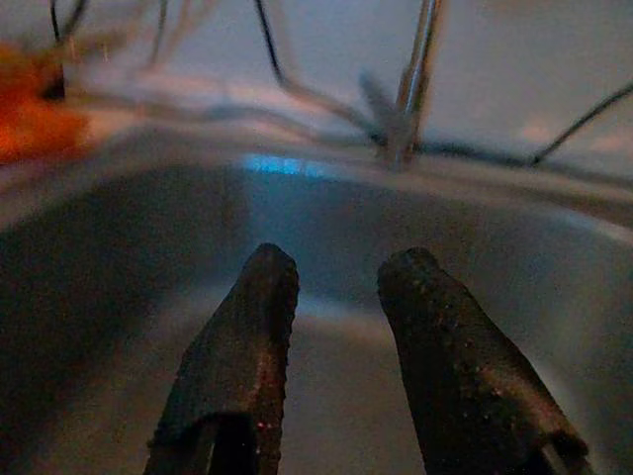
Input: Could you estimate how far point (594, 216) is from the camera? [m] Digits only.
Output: 0.342
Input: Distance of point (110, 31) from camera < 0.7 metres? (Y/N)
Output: Y
